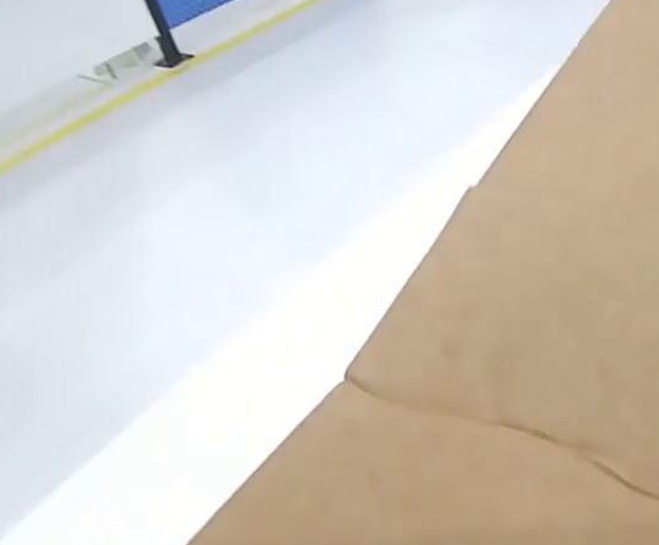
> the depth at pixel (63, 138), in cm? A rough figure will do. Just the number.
254
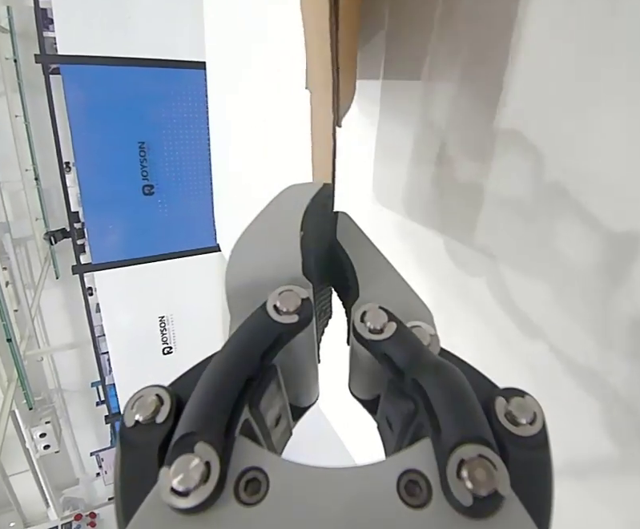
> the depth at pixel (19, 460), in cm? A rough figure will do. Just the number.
480
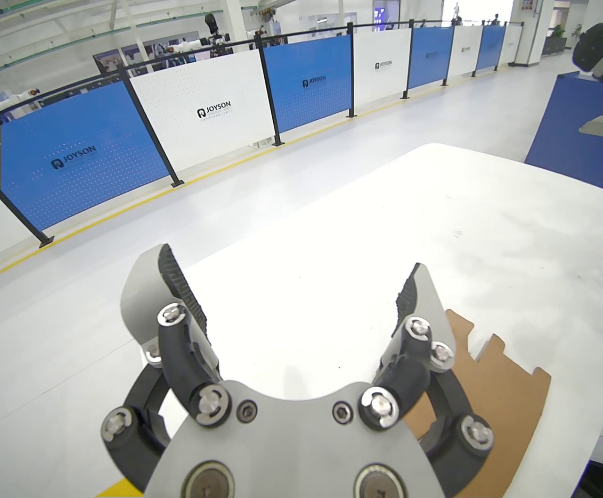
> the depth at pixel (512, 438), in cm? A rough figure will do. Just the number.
20
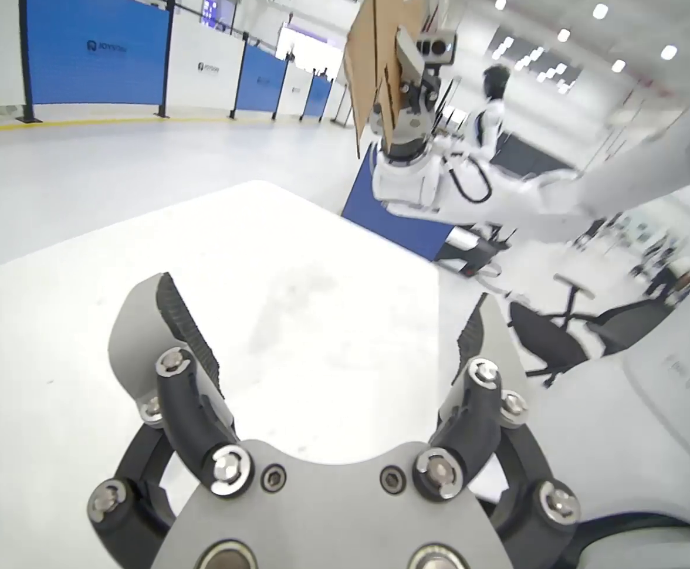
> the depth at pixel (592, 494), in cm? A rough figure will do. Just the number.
26
